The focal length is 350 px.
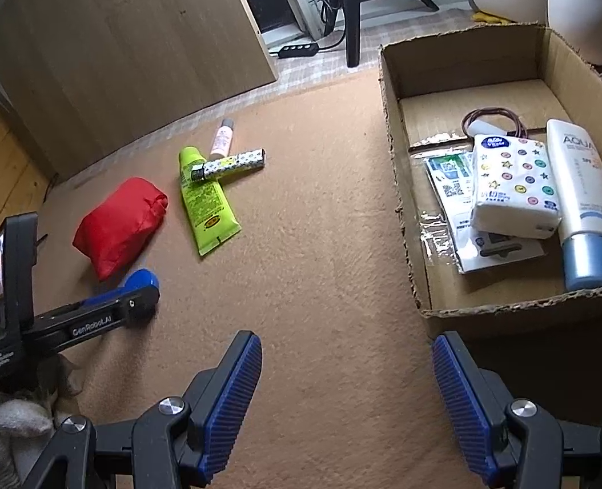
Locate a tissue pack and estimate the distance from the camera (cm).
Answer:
[513,188], 17.8 cm

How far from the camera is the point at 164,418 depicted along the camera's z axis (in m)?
0.073

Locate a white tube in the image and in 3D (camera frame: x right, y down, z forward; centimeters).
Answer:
(584, 205), at (16.5, -2.4, 15.8)

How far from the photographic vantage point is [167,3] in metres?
0.383

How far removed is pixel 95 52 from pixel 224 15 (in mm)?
239

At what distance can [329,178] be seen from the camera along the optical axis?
0.307 metres

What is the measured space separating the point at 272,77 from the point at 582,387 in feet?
1.608

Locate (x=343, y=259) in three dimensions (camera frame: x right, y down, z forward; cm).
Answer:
(3.1, 1.1, 25.8)

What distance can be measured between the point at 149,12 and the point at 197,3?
7.8 cm

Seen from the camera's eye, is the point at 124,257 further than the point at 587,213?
Yes

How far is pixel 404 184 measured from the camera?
0.689 feet

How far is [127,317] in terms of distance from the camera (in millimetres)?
251

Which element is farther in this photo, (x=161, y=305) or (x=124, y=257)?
(x=124, y=257)

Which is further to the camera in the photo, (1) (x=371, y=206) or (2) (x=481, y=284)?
(1) (x=371, y=206)

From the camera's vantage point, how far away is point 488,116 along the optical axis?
263 mm

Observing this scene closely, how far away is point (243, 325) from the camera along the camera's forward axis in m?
0.264

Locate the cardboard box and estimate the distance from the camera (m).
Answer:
(544, 301), 0.125 m

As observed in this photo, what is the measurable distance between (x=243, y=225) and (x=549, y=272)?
0.831 feet

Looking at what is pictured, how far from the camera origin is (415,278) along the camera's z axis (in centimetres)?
16.5

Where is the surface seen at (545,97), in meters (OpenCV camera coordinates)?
(0.220, -0.138, 0.248)
